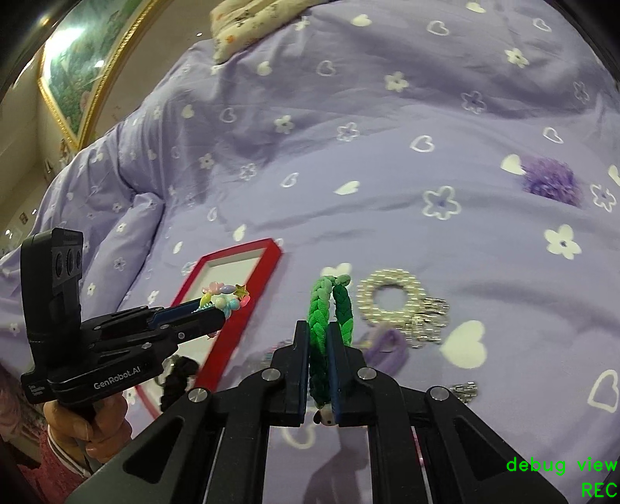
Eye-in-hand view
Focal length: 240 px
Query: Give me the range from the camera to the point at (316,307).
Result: about 13.0 cm
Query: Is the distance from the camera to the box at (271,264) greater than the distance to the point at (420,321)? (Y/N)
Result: Y
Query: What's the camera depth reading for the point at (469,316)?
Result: about 15.5 cm
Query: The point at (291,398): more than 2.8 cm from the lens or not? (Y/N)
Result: Y
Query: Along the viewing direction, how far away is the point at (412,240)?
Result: about 22.6 cm
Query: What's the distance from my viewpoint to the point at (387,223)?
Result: about 25.5 cm
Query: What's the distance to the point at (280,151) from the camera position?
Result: about 46.3 cm
